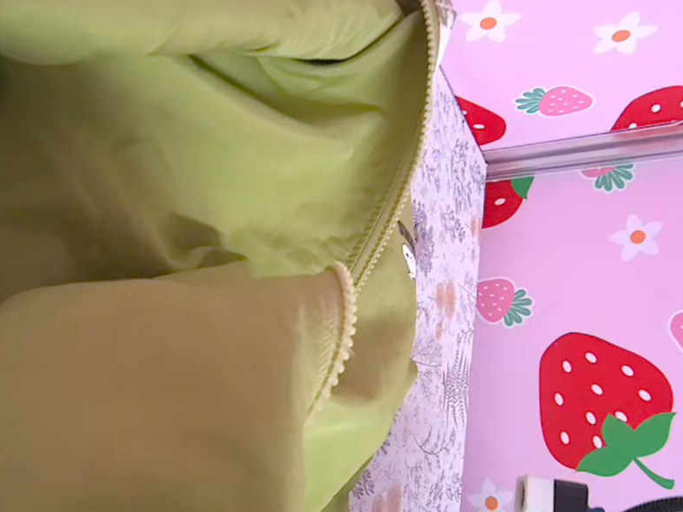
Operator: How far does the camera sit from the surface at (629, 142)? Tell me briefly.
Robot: The camera is 87.7 centimetres from the surface at (629, 142).
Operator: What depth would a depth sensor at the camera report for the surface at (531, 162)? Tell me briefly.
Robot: That's 93.8 centimetres.
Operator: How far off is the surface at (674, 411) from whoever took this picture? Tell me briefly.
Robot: I'd say 75.1 centimetres.
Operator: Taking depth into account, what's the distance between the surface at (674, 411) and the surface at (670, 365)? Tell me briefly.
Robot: Roughly 5.6 centimetres in a straight line.
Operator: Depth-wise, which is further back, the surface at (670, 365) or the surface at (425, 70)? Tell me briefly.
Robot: Farther: the surface at (670, 365)
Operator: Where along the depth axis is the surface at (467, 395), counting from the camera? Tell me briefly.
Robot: 80.4 centimetres, roughly.
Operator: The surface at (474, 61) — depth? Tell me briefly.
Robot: 77.7 centimetres or so.
